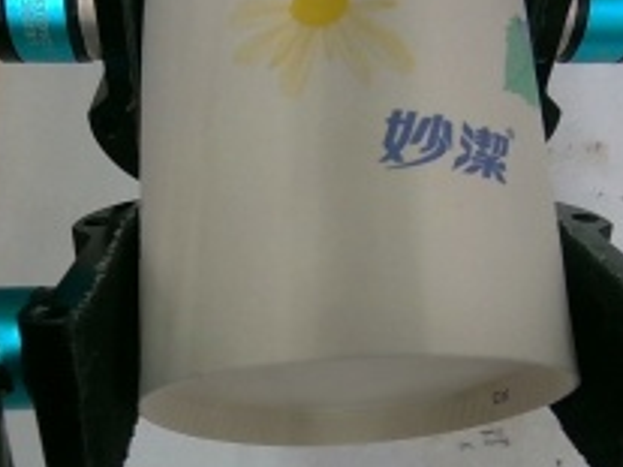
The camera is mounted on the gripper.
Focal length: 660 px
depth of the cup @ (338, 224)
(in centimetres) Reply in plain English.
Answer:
It's 6.6 cm away.
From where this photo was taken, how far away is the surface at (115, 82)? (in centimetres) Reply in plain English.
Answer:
Roughly 11.0 cm.
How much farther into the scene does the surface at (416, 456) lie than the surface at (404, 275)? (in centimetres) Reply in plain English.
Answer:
Just about 13.3 cm.
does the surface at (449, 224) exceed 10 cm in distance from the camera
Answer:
No
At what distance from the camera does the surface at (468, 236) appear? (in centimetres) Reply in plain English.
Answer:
Around 6.9 cm.
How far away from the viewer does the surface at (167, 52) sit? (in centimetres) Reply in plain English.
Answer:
Its depth is about 7.8 cm.
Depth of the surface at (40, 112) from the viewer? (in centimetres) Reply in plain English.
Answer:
About 22.5 cm.
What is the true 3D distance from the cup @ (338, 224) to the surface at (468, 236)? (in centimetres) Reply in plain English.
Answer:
Estimated: 1.4 cm.
